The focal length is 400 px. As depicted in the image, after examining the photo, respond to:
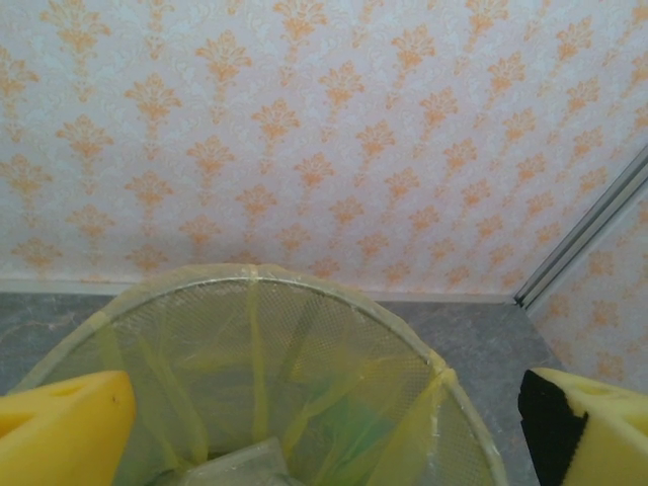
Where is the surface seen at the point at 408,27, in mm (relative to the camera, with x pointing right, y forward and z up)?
(104, 460, 251)

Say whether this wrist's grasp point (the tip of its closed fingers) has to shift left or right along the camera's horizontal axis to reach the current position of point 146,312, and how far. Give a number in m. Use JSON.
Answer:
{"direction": "left", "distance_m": 0.109}

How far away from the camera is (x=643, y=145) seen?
0.665 metres

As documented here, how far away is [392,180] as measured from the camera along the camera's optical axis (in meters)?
0.604

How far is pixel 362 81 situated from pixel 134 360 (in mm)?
403

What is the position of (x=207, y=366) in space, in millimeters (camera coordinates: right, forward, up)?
(-90, 318, -98)

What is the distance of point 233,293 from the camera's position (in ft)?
0.925

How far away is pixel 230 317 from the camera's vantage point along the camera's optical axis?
294mm

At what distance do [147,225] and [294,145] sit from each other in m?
0.236

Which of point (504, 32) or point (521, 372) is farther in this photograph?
point (521, 372)

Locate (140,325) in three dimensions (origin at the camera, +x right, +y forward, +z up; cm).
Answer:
(-11.2, 24.8, -5.1)

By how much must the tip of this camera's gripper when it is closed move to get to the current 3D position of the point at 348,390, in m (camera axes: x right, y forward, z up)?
(0.023, 0.236, -0.087)

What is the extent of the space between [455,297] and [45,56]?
755 millimetres

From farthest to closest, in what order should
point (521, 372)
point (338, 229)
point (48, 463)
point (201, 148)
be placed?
point (521, 372), point (338, 229), point (201, 148), point (48, 463)

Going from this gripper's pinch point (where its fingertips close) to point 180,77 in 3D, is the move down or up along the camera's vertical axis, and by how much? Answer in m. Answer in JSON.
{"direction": "up", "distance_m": 0.220}

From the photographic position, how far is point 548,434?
8.2 centimetres

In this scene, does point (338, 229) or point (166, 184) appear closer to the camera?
point (166, 184)

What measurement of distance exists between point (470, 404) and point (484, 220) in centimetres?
51.6

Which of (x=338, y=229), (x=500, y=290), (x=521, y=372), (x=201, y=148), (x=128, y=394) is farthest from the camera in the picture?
(x=500, y=290)

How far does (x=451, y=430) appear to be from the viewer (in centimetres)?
25.4

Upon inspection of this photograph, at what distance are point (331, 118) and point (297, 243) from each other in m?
0.213

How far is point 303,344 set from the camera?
331 mm

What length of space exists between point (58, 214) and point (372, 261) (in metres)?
0.485

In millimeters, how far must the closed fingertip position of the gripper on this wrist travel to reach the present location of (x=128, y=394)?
47

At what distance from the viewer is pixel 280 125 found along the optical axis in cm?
50.6

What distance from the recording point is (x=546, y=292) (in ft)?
2.769

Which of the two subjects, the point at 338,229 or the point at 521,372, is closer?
the point at 338,229
